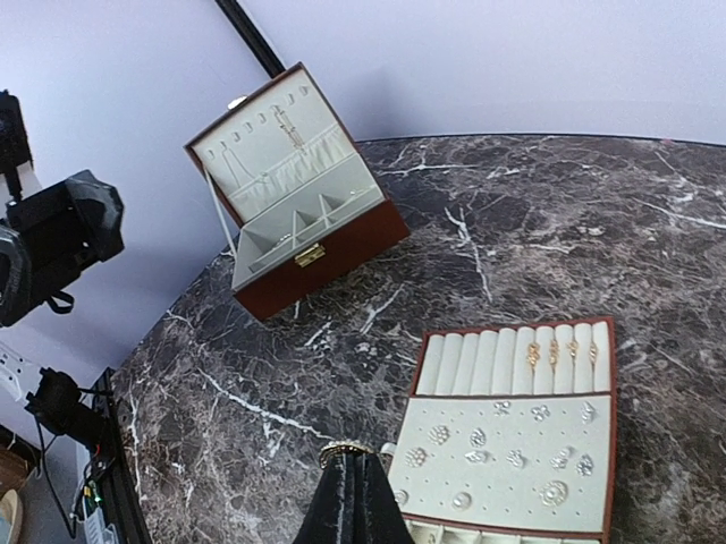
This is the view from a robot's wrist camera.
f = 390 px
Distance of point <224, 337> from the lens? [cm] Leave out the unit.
53.6
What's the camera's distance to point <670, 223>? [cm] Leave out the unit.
27.3
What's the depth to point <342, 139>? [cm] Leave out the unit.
58.2
